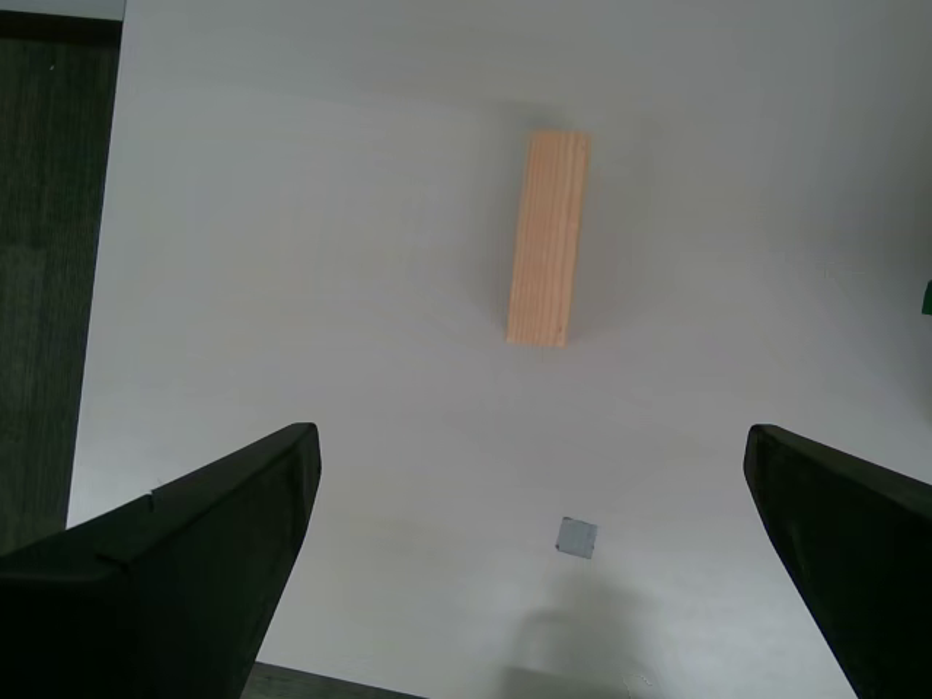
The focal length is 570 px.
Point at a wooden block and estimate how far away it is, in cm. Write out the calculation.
Pixel: (558, 156)
Edges: (535, 343), (560, 131)
Apparent size = sqrt((560 - 535)^2 + (343 - 131)^2) = 213 px
Physical size ≈ 12.1 cm
Depth = focal length * physical size / apparent size = 570 * 12.1 / 213 = 32.4 cm
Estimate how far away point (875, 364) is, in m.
0.36
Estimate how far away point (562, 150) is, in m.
0.32
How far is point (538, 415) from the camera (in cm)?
39.1
